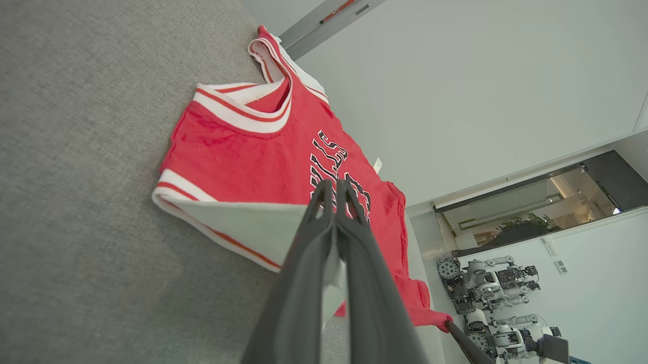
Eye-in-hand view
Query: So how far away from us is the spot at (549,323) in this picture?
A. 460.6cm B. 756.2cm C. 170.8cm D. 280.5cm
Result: D.
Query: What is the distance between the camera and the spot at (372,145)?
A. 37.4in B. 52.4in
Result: A.
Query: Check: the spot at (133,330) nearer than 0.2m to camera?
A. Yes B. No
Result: A.
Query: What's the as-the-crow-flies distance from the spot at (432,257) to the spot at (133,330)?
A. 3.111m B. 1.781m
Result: A.
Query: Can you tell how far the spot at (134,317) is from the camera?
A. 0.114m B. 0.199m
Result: A.
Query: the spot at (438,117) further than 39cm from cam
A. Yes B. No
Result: A.
